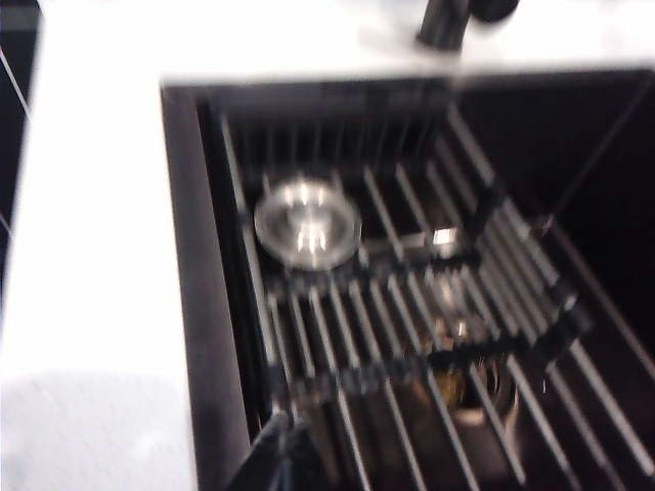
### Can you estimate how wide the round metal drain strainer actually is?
The round metal drain strainer is approximately 0.088 meters in width.

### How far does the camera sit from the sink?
In this image, the depth of the sink is roughly 0.530 meters.

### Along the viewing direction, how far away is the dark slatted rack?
In this image, the depth of the dark slatted rack is roughly 0.359 meters.

